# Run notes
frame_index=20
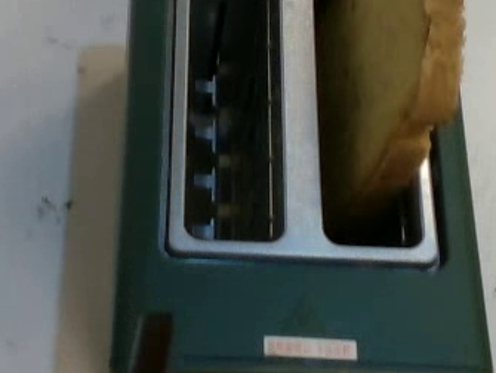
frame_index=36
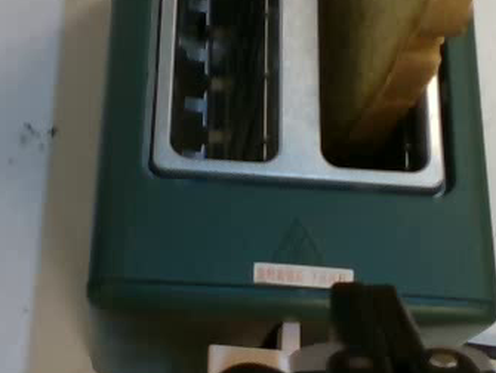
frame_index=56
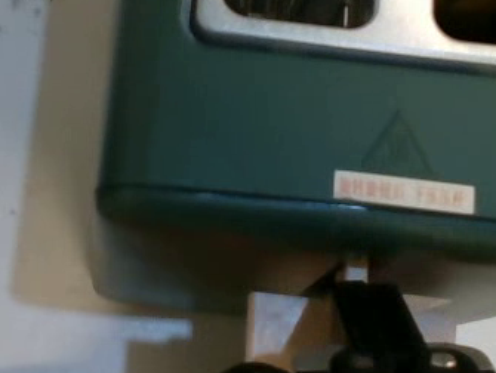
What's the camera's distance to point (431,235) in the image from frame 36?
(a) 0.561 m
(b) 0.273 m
(b)
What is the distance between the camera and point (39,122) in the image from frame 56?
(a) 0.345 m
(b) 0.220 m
(a)
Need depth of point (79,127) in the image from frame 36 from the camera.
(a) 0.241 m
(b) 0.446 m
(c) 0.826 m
(b)
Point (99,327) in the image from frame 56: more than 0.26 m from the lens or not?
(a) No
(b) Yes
(b)
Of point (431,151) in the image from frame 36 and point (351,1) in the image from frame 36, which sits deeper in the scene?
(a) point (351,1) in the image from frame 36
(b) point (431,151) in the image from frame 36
(a)
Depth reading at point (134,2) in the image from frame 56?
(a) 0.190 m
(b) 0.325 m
(a)
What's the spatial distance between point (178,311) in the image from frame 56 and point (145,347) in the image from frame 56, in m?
0.018 m
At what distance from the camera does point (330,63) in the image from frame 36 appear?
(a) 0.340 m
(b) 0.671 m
(a)
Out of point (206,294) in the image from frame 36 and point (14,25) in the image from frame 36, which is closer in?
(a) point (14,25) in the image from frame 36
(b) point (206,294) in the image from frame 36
(b)
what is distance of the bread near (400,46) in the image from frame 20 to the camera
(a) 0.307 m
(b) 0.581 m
(a)
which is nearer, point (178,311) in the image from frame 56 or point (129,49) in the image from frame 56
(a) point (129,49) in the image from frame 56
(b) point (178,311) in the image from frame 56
(a)
